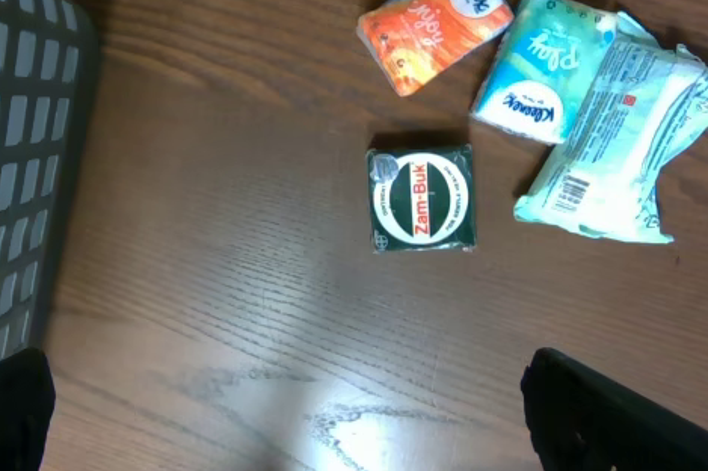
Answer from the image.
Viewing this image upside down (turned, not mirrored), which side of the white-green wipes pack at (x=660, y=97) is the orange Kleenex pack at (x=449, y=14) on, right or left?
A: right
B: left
A
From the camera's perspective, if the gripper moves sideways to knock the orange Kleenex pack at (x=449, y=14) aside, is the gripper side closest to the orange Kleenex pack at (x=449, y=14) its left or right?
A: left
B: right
B
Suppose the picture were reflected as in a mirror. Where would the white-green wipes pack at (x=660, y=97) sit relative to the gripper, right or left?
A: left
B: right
A
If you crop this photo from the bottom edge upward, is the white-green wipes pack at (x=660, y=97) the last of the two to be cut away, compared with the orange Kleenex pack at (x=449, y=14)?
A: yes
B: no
B
